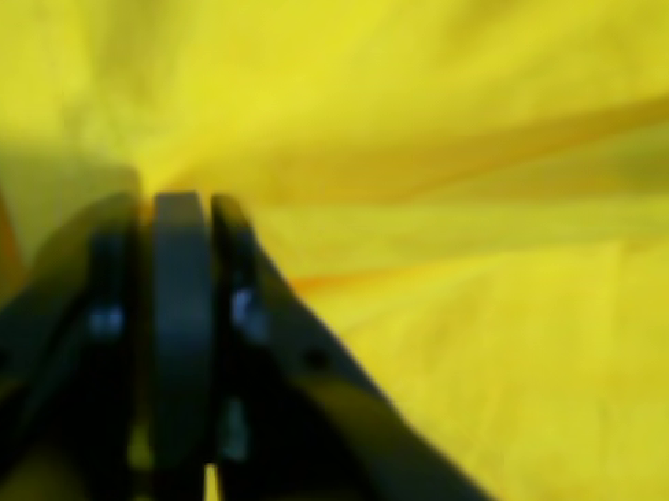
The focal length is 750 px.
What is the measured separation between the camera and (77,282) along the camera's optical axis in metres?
0.095

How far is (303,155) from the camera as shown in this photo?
15.5cm

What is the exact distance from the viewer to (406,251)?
0.161 meters

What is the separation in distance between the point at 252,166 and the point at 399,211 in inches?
1.23

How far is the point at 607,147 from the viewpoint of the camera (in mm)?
165

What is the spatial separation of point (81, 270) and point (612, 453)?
0.131 meters

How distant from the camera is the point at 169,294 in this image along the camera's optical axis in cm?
9.3

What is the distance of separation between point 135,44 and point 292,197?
4.5cm

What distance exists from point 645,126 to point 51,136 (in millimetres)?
116

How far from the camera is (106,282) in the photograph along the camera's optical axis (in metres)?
0.095

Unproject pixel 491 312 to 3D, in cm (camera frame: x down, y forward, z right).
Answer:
(1.3, 16.9, 3.2)

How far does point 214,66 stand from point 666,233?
0.097 metres

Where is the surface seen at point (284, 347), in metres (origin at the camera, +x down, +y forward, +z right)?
(0.011, 0.088, -0.006)

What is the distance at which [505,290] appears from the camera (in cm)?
16.8

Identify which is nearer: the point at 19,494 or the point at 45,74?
the point at 19,494

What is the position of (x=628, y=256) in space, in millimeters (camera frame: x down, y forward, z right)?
(2, 169, 58)

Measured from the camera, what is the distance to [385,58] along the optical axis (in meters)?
0.151

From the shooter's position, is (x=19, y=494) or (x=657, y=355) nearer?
(x=19, y=494)

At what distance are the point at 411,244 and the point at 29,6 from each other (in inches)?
3.50

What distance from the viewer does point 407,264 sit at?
0.162 metres

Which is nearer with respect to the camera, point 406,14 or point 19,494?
point 19,494
